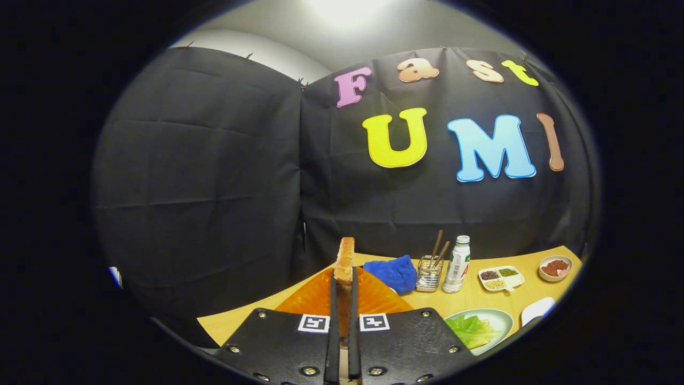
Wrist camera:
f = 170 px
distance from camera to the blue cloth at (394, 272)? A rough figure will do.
45cm
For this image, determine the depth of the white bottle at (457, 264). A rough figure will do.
35cm
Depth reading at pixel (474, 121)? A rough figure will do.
51cm
